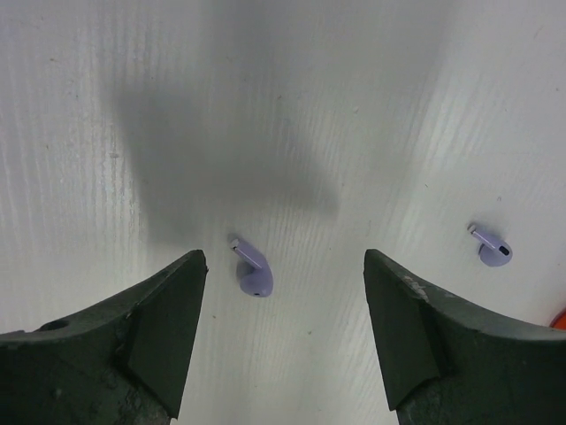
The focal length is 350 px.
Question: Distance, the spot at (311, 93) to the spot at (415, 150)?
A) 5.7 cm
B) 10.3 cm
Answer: A

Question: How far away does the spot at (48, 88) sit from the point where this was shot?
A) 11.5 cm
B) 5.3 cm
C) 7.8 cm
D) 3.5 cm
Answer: A

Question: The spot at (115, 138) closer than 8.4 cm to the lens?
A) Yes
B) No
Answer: B

